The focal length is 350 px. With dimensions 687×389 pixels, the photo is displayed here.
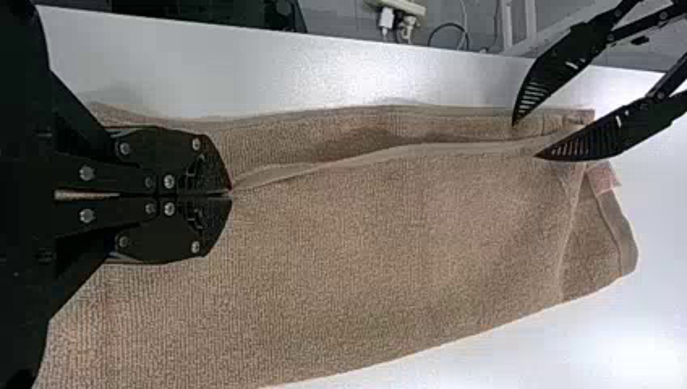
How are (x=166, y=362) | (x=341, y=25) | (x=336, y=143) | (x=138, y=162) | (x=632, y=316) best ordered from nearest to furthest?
1. (x=138, y=162)
2. (x=166, y=362)
3. (x=336, y=143)
4. (x=632, y=316)
5. (x=341, y=25)

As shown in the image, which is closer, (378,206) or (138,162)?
(138,162)

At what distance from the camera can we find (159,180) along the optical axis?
0.14m

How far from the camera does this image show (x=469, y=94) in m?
0.29

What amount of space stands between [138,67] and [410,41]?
116.0cm

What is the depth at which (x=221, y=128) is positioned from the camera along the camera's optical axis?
21.8 centimetres

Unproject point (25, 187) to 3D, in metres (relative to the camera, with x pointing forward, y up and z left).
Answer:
(0.088, 0.001, 0.081)

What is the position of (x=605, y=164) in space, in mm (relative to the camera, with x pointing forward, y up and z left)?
(327, 27, -241)

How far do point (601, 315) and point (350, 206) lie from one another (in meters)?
0.28

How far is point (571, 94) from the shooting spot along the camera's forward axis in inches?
13.19

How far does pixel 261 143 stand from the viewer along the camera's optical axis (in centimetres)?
22.5

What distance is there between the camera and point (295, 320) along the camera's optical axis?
0.737 ft

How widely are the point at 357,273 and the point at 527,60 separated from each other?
24.8 centimetres

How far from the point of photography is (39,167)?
9.1 centimetres

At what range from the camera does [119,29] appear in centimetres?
20.4

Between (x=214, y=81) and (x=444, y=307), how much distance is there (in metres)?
0.23

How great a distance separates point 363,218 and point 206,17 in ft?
1.96

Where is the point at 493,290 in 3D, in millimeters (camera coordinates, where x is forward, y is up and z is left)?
(279, -78, -115)

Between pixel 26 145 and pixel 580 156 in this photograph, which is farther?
pixel 580 156

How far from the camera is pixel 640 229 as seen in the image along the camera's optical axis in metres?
0.36

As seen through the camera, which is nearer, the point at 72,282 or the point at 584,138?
the point at 72,282

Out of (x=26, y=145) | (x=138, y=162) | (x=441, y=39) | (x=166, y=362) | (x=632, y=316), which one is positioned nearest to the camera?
(x=26, y=145)

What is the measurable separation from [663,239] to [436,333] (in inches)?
11.81
